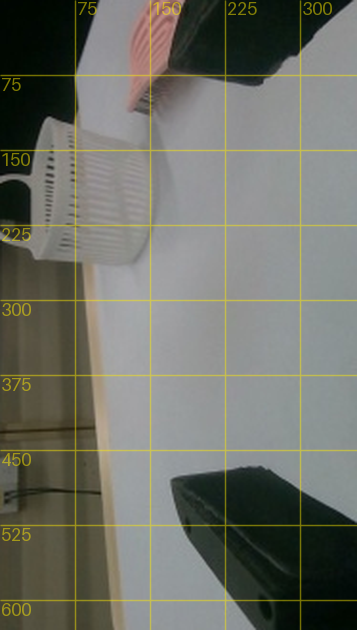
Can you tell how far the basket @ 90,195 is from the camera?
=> 352 millimeters
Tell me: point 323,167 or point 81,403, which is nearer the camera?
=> Point 323,167
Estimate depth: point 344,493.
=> 190 millimeters
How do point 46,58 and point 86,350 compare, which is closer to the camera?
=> Point 46,58
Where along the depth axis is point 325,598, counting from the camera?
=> 57 millimeters
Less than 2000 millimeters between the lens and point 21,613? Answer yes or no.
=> Yes
